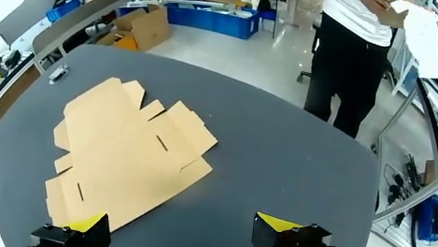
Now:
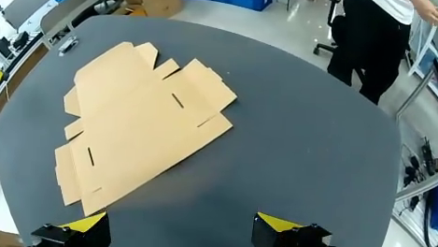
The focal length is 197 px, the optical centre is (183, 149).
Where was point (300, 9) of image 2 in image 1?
[285, 36]
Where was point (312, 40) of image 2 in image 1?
[296, 66]
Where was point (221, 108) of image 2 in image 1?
[202, 152]
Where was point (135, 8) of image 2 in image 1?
[125, 35]
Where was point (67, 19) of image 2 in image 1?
[59, 40]
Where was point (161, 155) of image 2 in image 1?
[146, 195]
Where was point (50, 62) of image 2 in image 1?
[41, 89]
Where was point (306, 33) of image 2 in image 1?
[290, 60]
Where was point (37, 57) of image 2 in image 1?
[29, 79]
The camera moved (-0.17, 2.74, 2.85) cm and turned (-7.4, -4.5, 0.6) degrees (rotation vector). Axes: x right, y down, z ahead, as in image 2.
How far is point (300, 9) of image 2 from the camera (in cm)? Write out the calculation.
Same point in image 1: (285, 36)
Lens distortion: too large to triangulate
Depth ~ 154.3 cm
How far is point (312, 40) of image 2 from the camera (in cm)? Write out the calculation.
Same point in image 1: (296, 66)
Lens distortion: too large to triangulate
Depth ~ 130.6 cm
